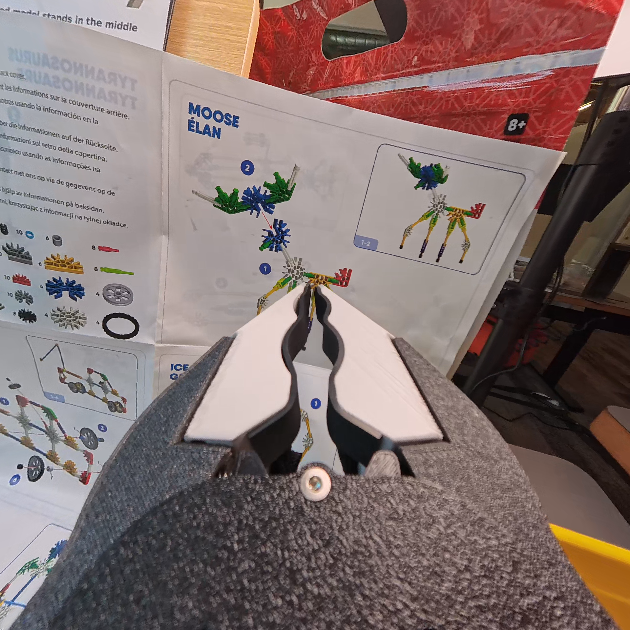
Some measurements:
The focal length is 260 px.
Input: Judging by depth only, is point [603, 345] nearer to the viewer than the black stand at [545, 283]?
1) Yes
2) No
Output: 2
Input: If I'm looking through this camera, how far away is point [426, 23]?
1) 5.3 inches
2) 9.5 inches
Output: 1
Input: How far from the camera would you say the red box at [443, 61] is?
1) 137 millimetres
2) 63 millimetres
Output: 1
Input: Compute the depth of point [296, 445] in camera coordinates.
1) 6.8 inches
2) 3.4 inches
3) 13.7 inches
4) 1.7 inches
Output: 1
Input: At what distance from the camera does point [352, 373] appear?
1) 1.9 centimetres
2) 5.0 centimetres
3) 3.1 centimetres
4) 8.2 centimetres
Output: 4
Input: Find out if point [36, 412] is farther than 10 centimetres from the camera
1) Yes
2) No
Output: 1
